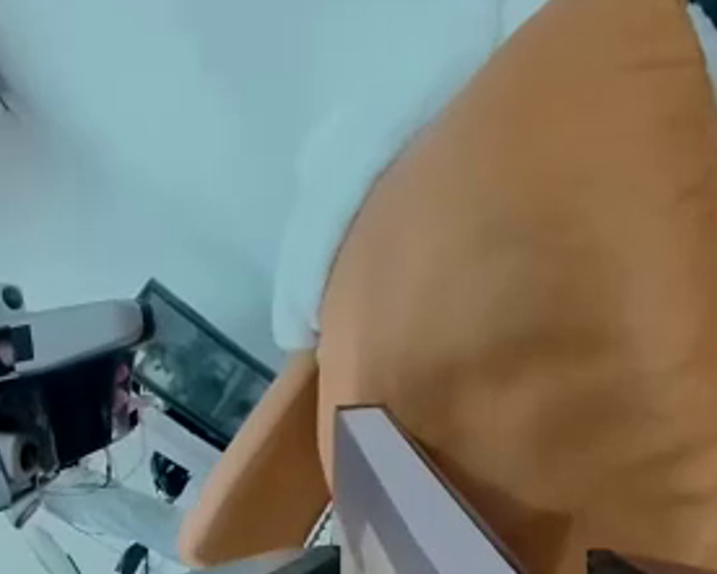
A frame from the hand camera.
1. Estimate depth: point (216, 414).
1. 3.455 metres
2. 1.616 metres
2.
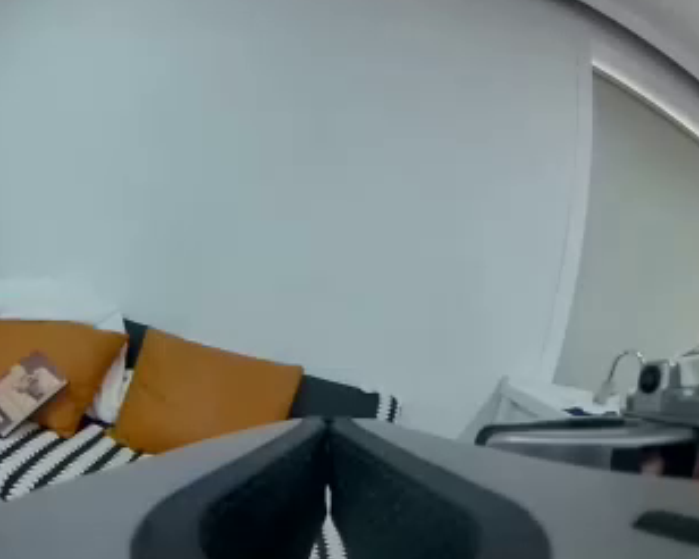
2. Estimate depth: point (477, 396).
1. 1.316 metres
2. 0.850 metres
1.
